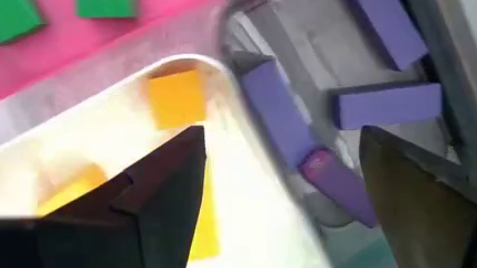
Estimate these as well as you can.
The sideways and vertical offset from the gripper's axis to the white tray @ [40, 171] is 14cm left and 8cm down.
Along the tool axis, the dark tray @ [449, 104] sits beyond the tool tip by 14cm.
Compared with the jaws, the dark tray @ [449, 104] is off to the right.
The forward distance from the fingertips along the gripper's axis to the white tray @ [40, 171] is 9cm.
